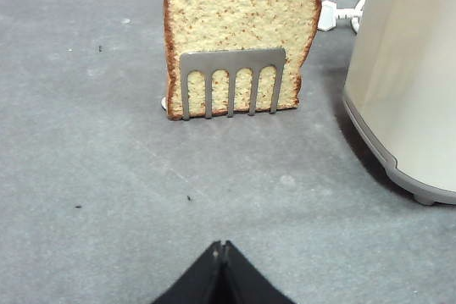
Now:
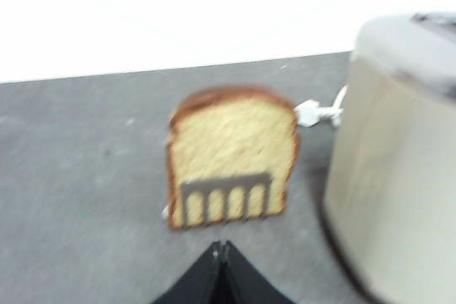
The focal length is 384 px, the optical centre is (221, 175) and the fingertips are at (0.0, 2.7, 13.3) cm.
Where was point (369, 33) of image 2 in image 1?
out of view
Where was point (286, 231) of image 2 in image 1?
[298, 125]
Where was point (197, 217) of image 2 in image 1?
[198, 105]
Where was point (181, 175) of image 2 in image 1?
[181, 45]
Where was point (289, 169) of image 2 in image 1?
[305, 50]
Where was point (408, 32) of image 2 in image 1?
out of view
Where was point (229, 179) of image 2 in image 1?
[237, 54]
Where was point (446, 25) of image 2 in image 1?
out of view
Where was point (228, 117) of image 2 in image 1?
out of view
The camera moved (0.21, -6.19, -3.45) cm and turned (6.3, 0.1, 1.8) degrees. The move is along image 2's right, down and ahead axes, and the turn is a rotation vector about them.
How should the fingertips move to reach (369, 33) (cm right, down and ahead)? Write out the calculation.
Match in image 1: out of view, so can't triangulate
Estimated depth ≈ 24.8 cm
Right of the camera = (x - centre x) * depth / focal length = (369 - 221) * 24.8 / 384 = 9.6 cm
Down from the camera = (y - centre y) * depth / focal length = (33 - 175) * 24.8 / 384 = -9.2 cm
Offset = (right, down, depth) - fingertips = (9.6, -9.2, 24.8) - (0.0, 2.7, 13.3) = (9.6, -11.9, 11.5) cm
Would the fingertips close on that exact spot? no
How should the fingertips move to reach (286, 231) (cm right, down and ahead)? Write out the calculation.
Match in image 1: (298, 125)
Lens distortion: small
Without the rotation = (298, 125) rotated by (-6.3, -0.1, -1.8) degrees = (296, 165)
Shift in y = 165 - 231 = -66 px
Pixels from centre = 165 - 175 = -10 px
Depth = (focal length * move down - pixels from centre * move ahead) / shift = (384 * (-6.19) - (-10) * (-3.45)) / (-66) = (-2376.96 - 34.5) / (-66) = -2411.46 / (-66) = 36.5 cm
Right of the camera = (x - centre x) * depth / focal length = (286 - 221) * 36.5 / 384 = 6.2 cm
Down from the camera = (y - centre y) * depth / focal length = (231 - 175) * 36.5 / 384 = 5.3 cm
Offset = (right, down, depth) - fingertips = (6.2, 5.3, 36.5) - (0.0, 2.7, 13.3) = (6.2, 2.6, 23.2) cm
Would the fingertips close on that exact spot? no
